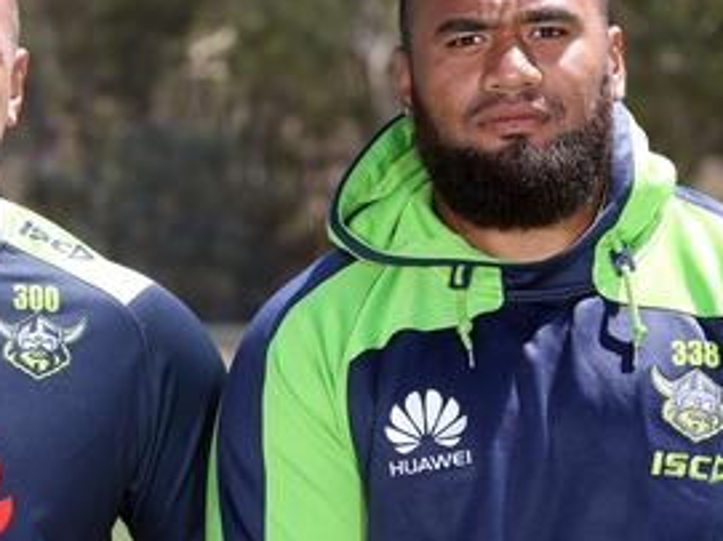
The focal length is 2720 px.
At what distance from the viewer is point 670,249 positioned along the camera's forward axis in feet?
13.6

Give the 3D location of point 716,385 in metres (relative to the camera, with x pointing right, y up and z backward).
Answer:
(0.52, -0.17, -4.03)

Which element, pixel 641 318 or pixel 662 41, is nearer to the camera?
pixel 641 318

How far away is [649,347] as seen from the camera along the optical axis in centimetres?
404

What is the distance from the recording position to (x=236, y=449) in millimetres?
4071

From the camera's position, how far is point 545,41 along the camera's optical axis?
405 centimetres

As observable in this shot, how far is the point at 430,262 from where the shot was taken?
4.10 meters

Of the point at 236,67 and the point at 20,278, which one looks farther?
the point at 236,67

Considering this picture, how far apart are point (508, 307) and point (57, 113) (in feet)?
184

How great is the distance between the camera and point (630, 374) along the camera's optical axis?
403 centimetres

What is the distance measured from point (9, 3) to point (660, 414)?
1.27 m

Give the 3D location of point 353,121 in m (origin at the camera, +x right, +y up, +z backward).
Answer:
(-0.16, 3.01, -54.86)

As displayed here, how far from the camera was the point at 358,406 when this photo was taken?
13.2ft

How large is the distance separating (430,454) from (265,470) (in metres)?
0.25

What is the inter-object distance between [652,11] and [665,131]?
8.57ft

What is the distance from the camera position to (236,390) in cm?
409

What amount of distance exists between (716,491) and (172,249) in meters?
49.4

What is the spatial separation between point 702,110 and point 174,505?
4886cm

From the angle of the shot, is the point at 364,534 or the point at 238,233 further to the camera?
the point at 238,233

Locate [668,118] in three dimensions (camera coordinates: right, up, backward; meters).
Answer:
(5.92, 2.94, -52.92)

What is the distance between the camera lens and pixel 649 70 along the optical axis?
5189 cm
